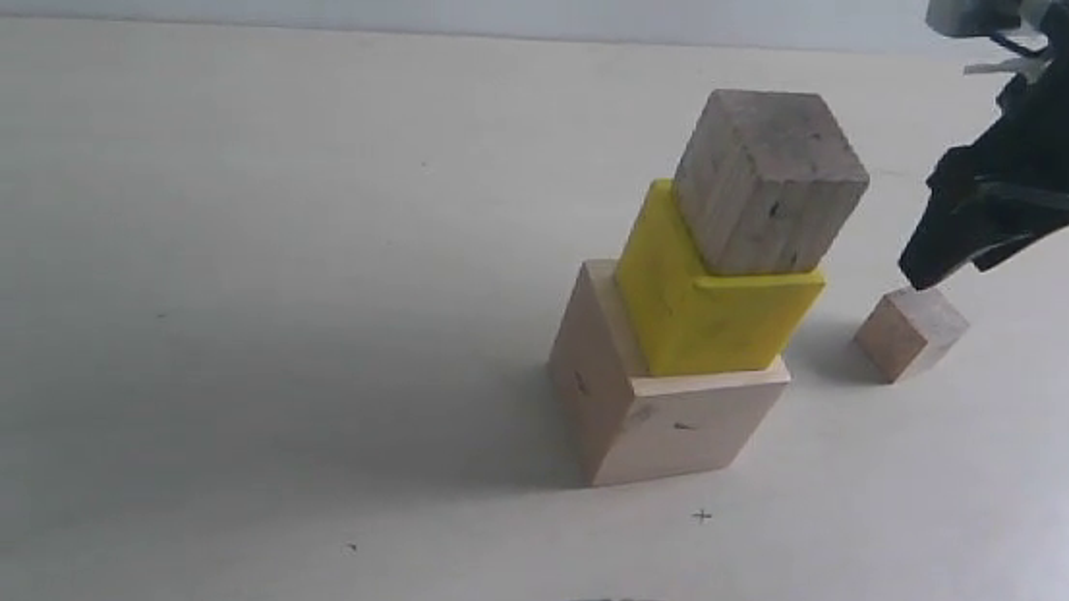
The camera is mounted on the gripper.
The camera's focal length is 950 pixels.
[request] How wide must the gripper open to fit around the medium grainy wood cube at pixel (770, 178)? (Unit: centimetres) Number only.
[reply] 7.6
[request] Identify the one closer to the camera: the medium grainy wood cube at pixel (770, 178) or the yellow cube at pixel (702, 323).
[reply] medium grainy wood cube
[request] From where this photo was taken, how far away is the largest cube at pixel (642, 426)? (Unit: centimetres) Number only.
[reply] 42.7
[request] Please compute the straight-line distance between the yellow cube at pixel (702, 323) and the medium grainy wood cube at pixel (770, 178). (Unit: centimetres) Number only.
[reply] 7.1
